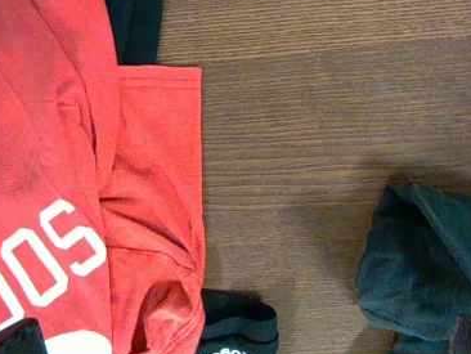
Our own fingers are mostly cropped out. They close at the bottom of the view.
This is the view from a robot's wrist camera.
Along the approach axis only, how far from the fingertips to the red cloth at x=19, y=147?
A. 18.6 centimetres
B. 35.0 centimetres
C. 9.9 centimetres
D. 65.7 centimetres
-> A. 18.6 centimetres
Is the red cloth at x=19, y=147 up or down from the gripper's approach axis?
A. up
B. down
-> B. down
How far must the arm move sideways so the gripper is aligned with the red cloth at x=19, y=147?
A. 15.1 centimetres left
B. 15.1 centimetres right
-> A. 15.1 centimetres left
